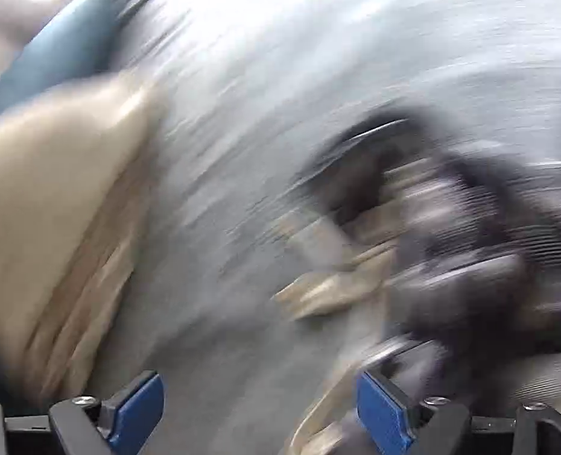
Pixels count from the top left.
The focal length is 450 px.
is the camera less than 30 centimeters away from the spot at (35, 240)
Write 1 for yes and 0 for no. Answer: 0
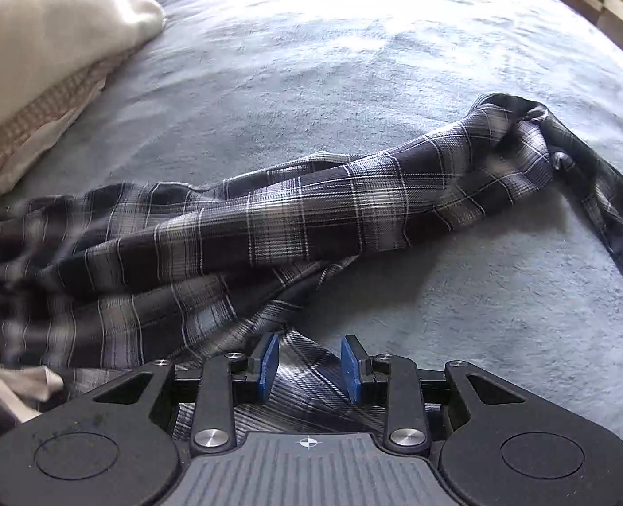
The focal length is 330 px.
is the camera less than 9 centimeters away from the spot at (222, 406)
Write 1 for yes and 0 for no. Answer: 1
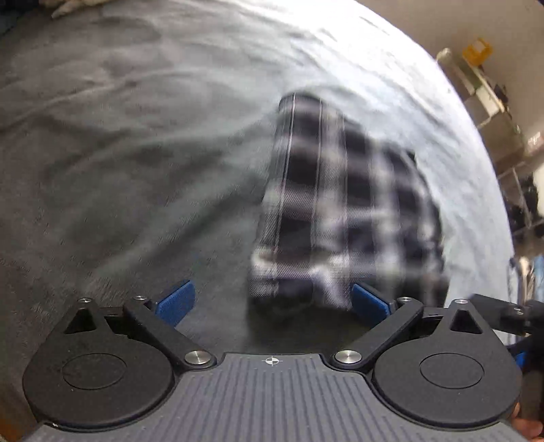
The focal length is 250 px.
is the camera less than 90 centimeters away from the spot at (441, 163)
Write 1 for yes and 0 for no. Answer: 1
